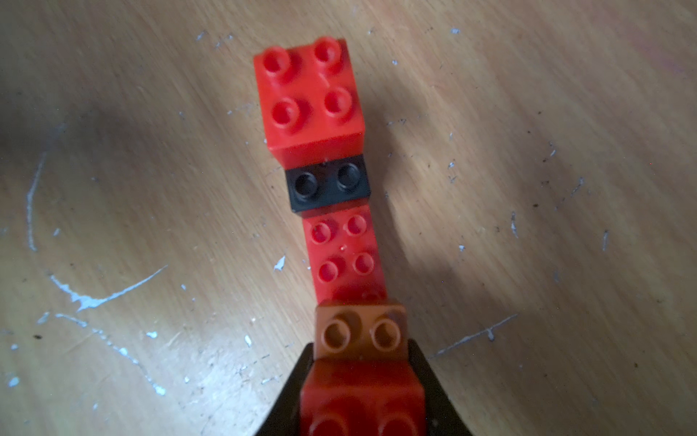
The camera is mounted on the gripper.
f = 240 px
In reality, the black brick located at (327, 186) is 1.6 cm wide.
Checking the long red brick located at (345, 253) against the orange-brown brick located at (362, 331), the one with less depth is the orange-brown brick.
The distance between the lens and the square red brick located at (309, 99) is 7.9 cm.
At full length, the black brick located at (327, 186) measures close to 3.0 cm.
